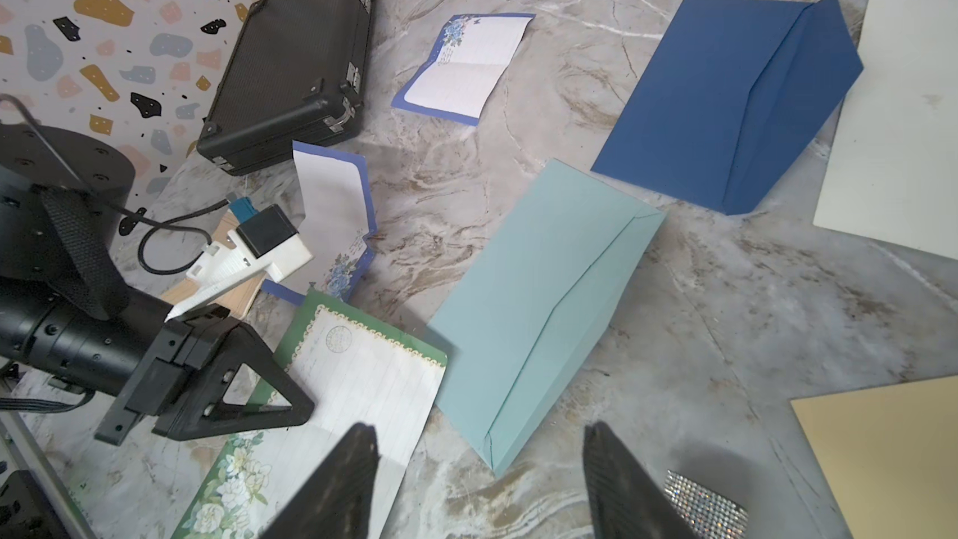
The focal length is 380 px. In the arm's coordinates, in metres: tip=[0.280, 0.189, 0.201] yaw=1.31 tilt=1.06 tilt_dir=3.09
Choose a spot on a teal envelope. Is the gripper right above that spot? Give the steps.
Teal envelope: pixel (516, 328)
Going straight down, the gripper lands at: (580, 466)
Gap right in the picture ≈ -0.038 m
Gap up in the picture ≈ 0.087 m
Picture right, in the arm's axes = (cos(yaw), sin(yaw)) = (cos(1.31), sin(1.31)) = (0.258, 0.966)
Picture up, in the arm's axes = (-sin(yaw), cos(yaw)) = (-0.966, 0.258)
Move = gap right × picture right + gap up × picture up = -0.038 × (0.258, 0.966) + 0.087 × (-0.966, 0.258) = (-0.094, -0.014) m
New position = tip + move = (0.280, 0.189) + (-0.094, -0.014) = (0.186, 0.175) m
Distance to move = √((-0.094)² + (-0.014)²) = 0.095 m
Lined up (within 0.02 m)? 0.095 ≥ 0.02, so no
